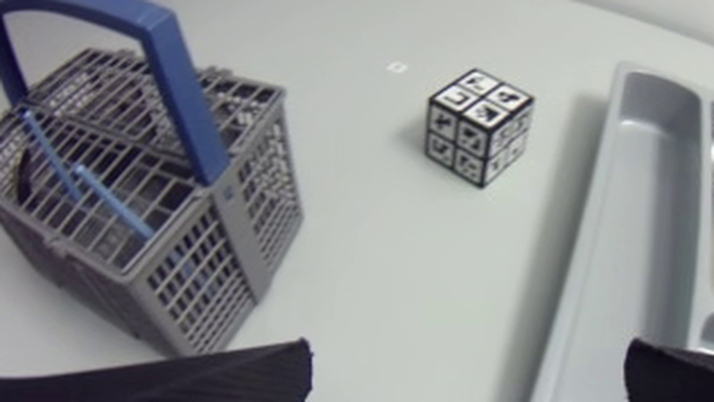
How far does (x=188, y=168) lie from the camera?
0.870 ft

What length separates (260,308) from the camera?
1.127 ft

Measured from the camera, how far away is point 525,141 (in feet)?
1.344

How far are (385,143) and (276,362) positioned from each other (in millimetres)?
362

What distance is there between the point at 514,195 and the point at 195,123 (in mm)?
257

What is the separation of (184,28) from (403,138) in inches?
14.69

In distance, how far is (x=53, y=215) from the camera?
10.01 inches

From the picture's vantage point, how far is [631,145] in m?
0.419

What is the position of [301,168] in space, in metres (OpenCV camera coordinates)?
(-0.047, -0.027, 0.430)

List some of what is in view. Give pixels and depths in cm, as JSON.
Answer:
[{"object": "cube", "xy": [477, 123], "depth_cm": 36.2}, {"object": "tray", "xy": [620, 296], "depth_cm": 31.9}, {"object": "basket", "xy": [136, 181], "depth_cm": 27.6}]

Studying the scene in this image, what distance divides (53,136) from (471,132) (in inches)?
11.75

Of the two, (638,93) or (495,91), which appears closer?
(495,91)

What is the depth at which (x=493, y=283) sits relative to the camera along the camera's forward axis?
34.0 centimetres

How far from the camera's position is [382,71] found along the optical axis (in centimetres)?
51.8

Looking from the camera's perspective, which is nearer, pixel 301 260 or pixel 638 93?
pixel 301 260

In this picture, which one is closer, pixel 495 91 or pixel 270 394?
pixel 270 394

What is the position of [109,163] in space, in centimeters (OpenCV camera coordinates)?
(-15.2, -2.3, 28.7)

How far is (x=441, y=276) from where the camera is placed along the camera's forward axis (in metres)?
0.348
